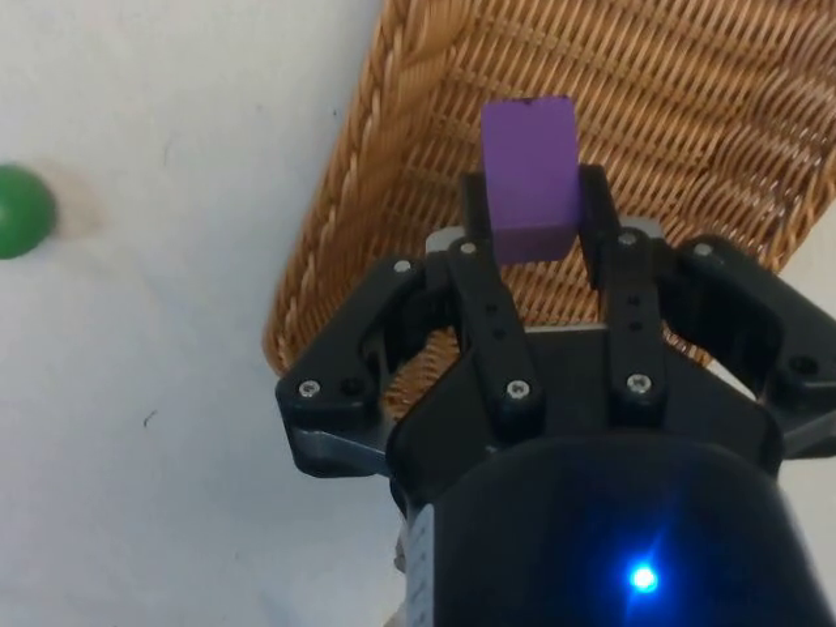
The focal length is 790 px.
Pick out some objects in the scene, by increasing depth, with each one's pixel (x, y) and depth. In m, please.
1. brown wicker basket: [700, 115], 0.355 m
2. green ball: [28, 213], 0.366 m

